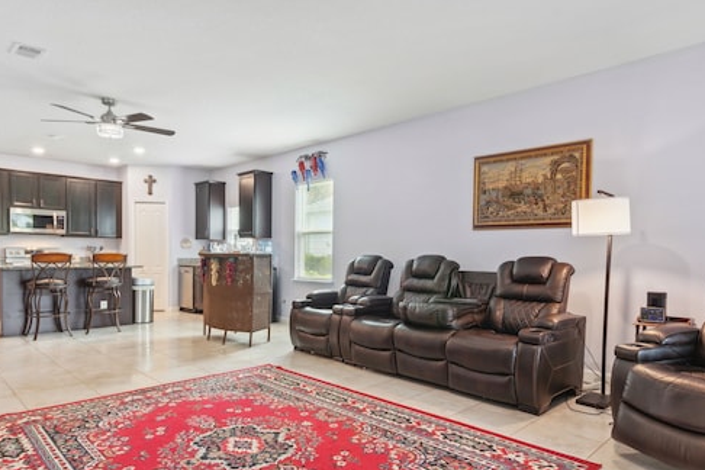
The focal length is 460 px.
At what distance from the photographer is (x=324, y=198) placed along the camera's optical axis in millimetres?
6747

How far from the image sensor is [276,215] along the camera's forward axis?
24.9 ft

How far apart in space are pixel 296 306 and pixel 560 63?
3522 millimetres

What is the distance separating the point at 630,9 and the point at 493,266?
95.1 inches

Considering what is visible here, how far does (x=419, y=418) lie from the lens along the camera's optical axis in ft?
10.0

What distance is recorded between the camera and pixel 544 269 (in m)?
3.70

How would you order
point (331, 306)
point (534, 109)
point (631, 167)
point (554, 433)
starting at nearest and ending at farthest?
point (554, 433) < point (631, 167) < point (534, 109) < point (331, 306)

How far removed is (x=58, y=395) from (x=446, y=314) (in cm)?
308

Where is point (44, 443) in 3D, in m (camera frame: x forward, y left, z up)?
(2.75, 1.77, -1.21)

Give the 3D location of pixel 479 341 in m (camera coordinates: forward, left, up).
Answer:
(3.40, -0.97, -0.81)

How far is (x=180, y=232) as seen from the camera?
9.07 meters

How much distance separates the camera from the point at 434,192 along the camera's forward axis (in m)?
5.13

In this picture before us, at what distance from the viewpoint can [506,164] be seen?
4446 millimetres

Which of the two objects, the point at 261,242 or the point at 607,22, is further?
the point at 261,242

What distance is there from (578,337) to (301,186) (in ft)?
15.5

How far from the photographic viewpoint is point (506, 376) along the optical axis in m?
3.18

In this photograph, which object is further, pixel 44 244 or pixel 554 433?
pixel 44 244

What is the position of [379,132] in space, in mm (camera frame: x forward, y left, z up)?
(5840, -351, 1271)

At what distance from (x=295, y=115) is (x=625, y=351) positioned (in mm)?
4132

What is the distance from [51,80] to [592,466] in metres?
5.25

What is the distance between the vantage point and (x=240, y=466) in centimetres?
240

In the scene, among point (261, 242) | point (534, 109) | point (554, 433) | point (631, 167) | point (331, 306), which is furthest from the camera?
point (261, 242)

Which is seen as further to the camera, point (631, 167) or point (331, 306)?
point (331, 306)
